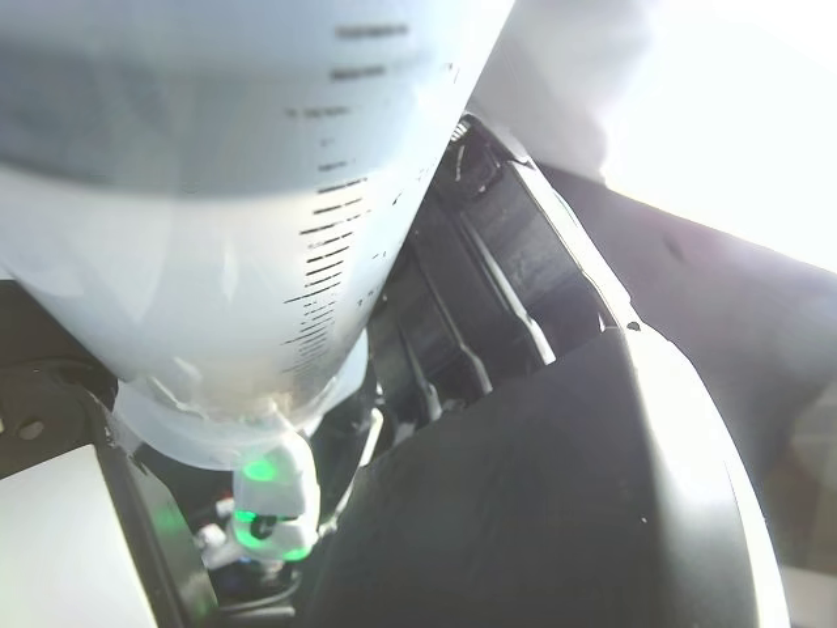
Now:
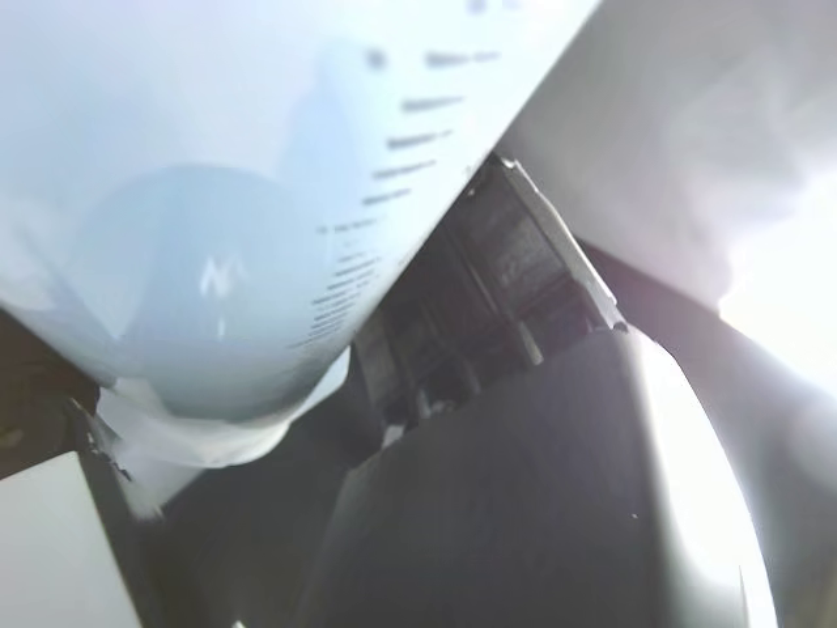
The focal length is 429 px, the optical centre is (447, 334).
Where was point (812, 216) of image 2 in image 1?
[660, 45]
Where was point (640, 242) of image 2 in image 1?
[508, 122]
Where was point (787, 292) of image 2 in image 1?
[663, 140]
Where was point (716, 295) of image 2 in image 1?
[596, 162]
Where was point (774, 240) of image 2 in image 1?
[632, 83]
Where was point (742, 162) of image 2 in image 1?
[571, 0]
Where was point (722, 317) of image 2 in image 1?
[610, 186]
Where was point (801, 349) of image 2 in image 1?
[694, 202]
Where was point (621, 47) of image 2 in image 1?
out of view
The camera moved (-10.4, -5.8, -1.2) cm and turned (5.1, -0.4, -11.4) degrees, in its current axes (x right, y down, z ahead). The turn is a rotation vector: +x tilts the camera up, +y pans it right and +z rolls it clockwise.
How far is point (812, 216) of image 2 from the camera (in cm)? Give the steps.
Same point in image 1: (660, 45)
Lens distortion: small
Without the rotation = (660, 45) rotated by (-5.1, 0.4, 11.4) degrees = (700, 141)
Shift in x = 700 − 812 = -112 px
Pixels from centre = 700 − 447 = 253 px
Depth = (focal length × move right − pixels from centre × move ahead) / shift = (429 × (-10.4) − 253 × (-1.2)) / (-112) = (-4461.6 − (-303.6)) / (-112) = -4158 / (-112) = 37.1 cm
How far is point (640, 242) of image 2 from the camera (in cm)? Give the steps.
Same point in image 1: (508, 122)
Lens distortion: small
Without the rotation = (508, 122) rotated by (-5.1, 0.4, 11.4) degrees = (544, 183)
Shift in x = 544 − 640 = -96 px
Pixels from centre = 544 − 447 = 97 px
Depth = (focal length × move right − pixels from centre × move ahead) / shift = (429 × (-10.4) − 97 × (-1.2)) / (-96) = (-4461.6 − (-116.4)) / (-96) = -4345.2 / (-96) = 45.3 cm
